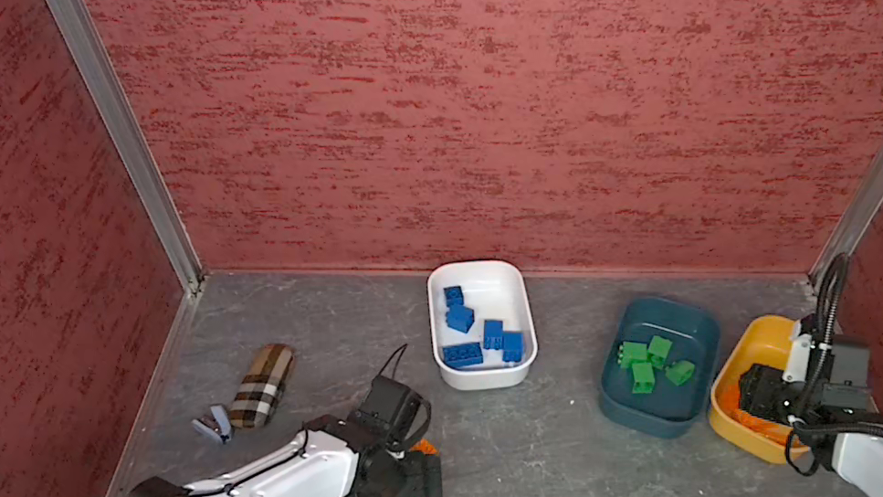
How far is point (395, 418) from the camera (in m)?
0.762
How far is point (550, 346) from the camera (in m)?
1.140
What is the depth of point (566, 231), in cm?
119.5
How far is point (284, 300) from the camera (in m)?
1.210
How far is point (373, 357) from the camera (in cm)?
112.2
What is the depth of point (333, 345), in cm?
113.6
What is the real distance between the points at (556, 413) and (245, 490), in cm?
60.9
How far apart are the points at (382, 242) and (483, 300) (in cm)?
21.9
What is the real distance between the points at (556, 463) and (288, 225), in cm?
63.4
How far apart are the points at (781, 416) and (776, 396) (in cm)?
2.8
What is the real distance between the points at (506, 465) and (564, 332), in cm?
28.5
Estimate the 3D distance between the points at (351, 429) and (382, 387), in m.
0.085
